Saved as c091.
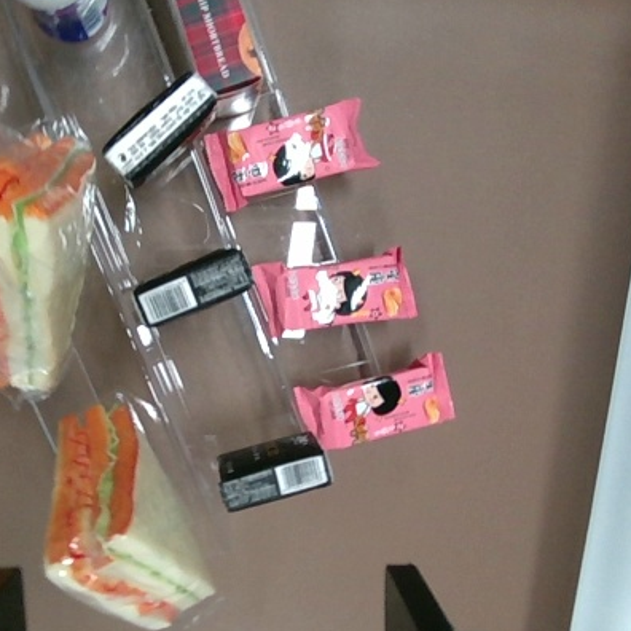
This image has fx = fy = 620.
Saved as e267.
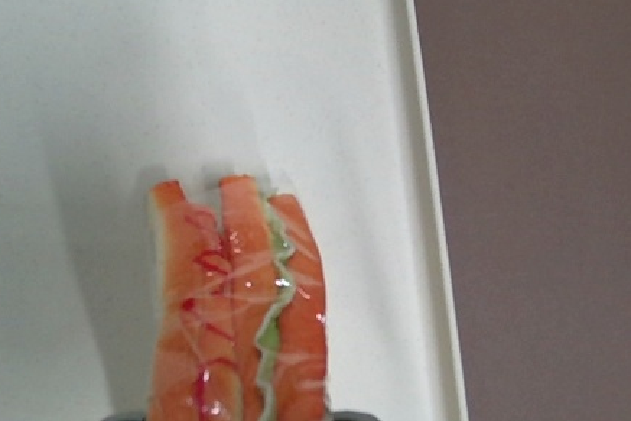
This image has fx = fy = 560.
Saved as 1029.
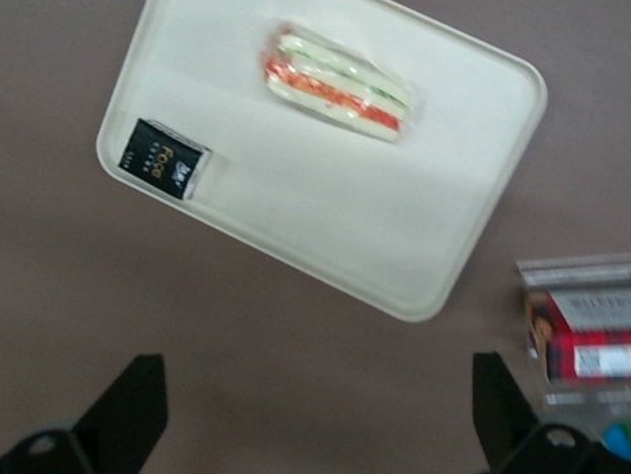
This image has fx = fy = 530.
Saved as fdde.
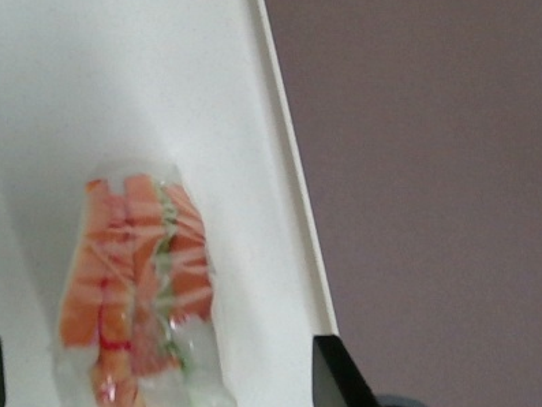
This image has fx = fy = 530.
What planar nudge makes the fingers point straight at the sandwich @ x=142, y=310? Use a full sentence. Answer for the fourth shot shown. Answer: Centering the claw on the sandwich @ x=142, y=310 means moving it 0.008 m left and 0.001 m up.
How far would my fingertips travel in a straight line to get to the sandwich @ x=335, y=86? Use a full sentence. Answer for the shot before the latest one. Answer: The gap from the gripper tips to the sandwich @ x=335, y=86 is around 0.310 m.
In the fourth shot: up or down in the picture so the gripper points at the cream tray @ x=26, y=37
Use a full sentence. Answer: Aiming the end effector at the cream tray @ x=26, y=37 requires, in the camera image, a move up.
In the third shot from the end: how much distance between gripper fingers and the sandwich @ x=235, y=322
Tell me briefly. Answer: Measured from the fingertips, the sandwich @ x=235, y=322 is 0.030 m away.
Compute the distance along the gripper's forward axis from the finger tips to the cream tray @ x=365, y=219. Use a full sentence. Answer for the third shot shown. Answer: Along where the gripper points, the separation between its tips and the cream tray @ x=365, y=219 is 0.355 m.
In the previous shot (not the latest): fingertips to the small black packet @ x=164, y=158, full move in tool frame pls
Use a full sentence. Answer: Your fingertips get to the small black packet @ x=164, y=158 if you move the hand 0.176 m left, 0.027 m up and 0.349 m forward.
